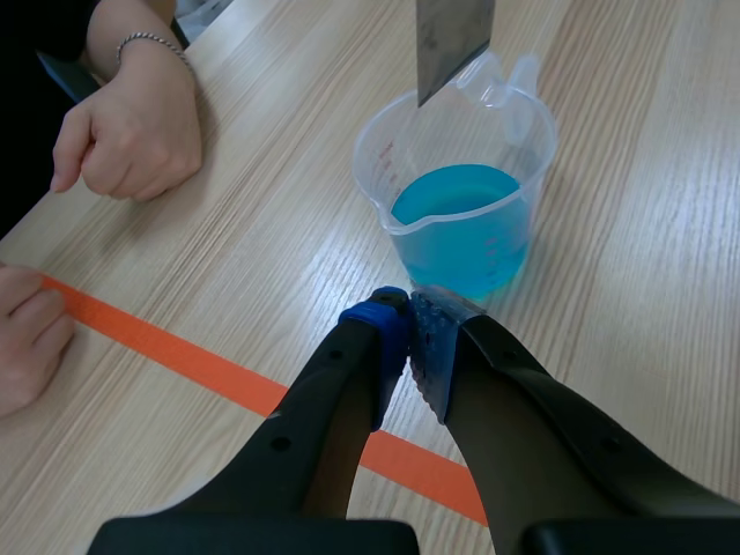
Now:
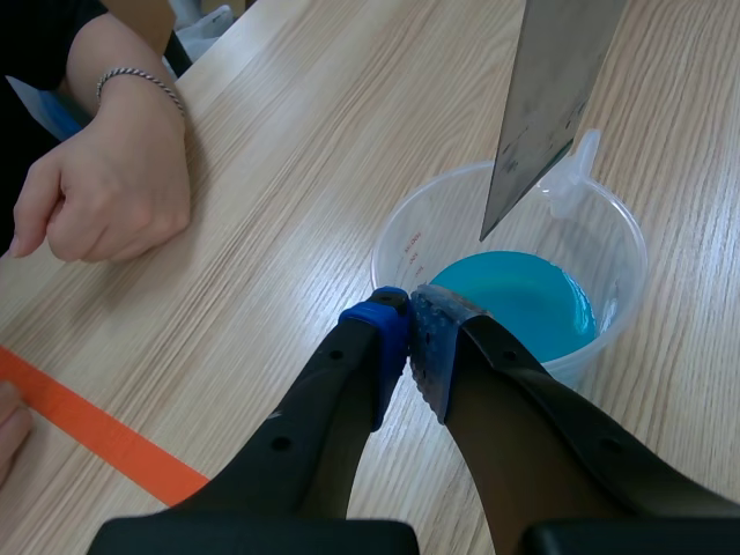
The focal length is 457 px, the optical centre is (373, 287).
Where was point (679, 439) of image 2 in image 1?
[601, 304]
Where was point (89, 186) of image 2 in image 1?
[117, 128]
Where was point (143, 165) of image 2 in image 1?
[162, 113]
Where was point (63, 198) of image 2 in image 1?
[93, 141]
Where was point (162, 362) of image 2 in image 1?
[182, 276]
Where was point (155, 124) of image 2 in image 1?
[170, 80]
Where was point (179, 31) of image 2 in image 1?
[180, 19]
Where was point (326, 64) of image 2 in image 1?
[320, 30]
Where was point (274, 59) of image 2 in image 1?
[273, 28]
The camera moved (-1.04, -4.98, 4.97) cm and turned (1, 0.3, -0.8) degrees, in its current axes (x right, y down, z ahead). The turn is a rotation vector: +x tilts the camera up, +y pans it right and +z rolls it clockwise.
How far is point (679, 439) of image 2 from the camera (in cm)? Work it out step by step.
In image 1: (601, 304)
Lens distortion: small
Without the rotation = (601, 304) rotated by (-1, -0.3, 0.8) degrees = (598, 315)
Disparity in y = 315 - 439 = -124 px
Pixels from centre = 315 - 287 = 28 px
Depth = (focal length × move down - pixels from centre × move ahead) / disparity = (457 × (-4.98) - 28 × 4.97) / (-124) = (-2275.86 - 139.16) / (-124) = -2415.02 / (-124) = 19.5 cm
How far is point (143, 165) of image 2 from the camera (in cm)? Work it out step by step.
In image 1: (162, 113)
Lens distortion: small
Without the rotation = (162, 113) rotated by (-1, -0.3, 0.8) degrees = (163, 119)
Disparity in y = 119 - 165 = -46 px
Pixels from centre = 119 - 287 = -168 px
Depth = (focal length × move down - pixels from centre × move ahead) / disparity = (457 × (-4.98) - (-168) × 4.97) / (-46) = (-2275.86 - (-834.96)) / (-46) = -1440.9 / (-46) = 31.3 cm
